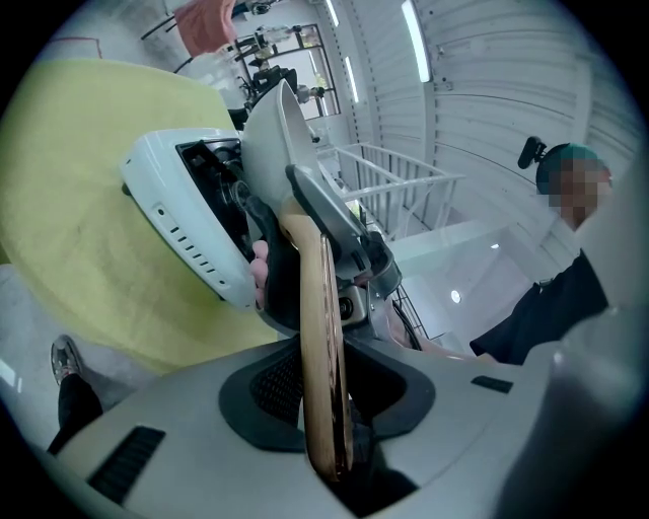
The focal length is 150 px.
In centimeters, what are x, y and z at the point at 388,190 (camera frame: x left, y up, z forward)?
(-41.4, 45.0, 87.7)

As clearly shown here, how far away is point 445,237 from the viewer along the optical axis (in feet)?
3.410

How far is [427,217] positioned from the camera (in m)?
1.301

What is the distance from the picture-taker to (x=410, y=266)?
1.062 metres

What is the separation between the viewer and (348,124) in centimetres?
369.3

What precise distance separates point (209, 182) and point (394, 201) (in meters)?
1.243

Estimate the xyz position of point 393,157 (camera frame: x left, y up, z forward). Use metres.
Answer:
(-0.802, 1.178, 1.460)

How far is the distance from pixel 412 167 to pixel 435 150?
1288 millimetres

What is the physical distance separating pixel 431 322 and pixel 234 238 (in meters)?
7.126

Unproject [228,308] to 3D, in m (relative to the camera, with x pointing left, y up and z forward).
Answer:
(0.165, -0.083, 0.237)

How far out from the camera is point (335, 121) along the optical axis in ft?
11.845

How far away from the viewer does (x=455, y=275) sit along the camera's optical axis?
15.489 feet

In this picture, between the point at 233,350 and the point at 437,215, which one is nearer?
the point at 233,350

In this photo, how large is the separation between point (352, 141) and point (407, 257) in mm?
4781

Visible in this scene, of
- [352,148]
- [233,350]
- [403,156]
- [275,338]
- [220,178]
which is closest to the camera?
[220,178]

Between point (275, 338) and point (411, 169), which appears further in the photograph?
point (411, 169)

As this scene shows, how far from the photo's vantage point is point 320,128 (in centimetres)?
372.0

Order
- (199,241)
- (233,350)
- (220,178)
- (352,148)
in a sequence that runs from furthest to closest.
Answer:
(352,148) → (233,350) → (220,178) → (199,241)

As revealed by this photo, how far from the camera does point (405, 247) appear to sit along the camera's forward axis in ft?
3.529

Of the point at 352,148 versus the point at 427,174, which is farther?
the point at 352,148

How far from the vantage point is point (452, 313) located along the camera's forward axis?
4.930m

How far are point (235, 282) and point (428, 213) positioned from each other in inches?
64.32

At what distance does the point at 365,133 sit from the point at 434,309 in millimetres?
6788
